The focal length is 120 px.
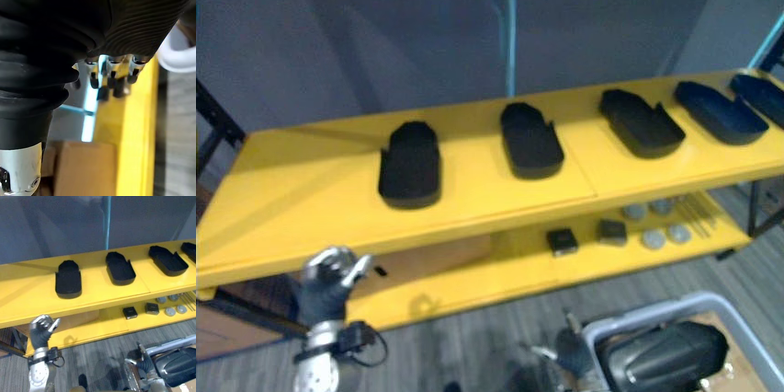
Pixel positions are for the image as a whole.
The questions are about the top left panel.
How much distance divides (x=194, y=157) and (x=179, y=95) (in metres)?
0.285

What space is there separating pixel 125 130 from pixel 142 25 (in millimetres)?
584

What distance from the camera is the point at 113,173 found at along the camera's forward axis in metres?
0.602

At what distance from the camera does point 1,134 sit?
0.164 feet

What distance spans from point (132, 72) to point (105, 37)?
0.271 ft

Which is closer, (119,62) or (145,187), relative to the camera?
(119,62)

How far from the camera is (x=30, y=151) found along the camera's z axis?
0.060 meters

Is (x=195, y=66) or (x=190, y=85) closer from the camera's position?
(x=195, y=66)

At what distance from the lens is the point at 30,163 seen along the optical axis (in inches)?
2.46

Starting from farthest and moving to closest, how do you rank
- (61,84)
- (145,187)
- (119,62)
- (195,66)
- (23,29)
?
(145,187)
(195,66)
(119,62)
(61,84)
(23,29)

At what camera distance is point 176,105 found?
628 mm

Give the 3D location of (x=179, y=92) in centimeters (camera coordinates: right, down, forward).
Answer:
(41.2, -2.9, 62.7)

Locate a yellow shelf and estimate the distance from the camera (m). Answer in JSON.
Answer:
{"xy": [138, 135], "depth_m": 0.540}

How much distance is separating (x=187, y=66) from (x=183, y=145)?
512mm

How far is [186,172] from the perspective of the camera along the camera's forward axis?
52.5cm

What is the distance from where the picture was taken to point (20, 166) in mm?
58

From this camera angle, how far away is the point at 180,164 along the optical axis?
550mm

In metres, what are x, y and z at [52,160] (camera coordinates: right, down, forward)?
(-0.169, 0.233, 0.446)
